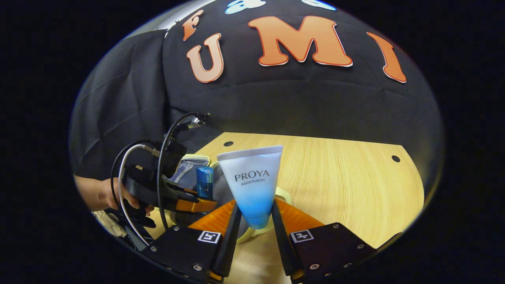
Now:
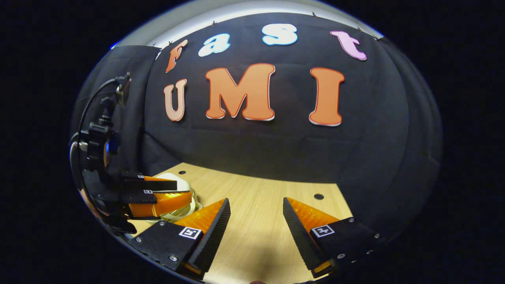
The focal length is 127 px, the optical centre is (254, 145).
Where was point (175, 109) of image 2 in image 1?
[208, 68]
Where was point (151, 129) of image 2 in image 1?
[178, 101]
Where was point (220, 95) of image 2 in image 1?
[277, 40]
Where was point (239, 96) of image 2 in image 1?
[304, 40]
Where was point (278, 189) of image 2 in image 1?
[356, 150]
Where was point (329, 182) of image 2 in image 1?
[396, 144]
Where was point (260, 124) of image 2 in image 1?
[337, 71]
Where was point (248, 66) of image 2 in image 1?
[303, 17]
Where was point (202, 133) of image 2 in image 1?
[256, 88]
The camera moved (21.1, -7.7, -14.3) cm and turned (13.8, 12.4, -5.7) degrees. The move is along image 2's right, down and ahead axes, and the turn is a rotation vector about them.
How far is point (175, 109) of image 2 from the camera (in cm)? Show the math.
Same point in image 1: (208, 68)
Lens distortion: too large to triangulate
Depth ≈ 67.4 cm
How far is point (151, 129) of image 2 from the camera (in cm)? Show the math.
Same point in image 1: (178, 101)
Lens distortion: too large to triangulate
Depth ≈ 80.7 cm
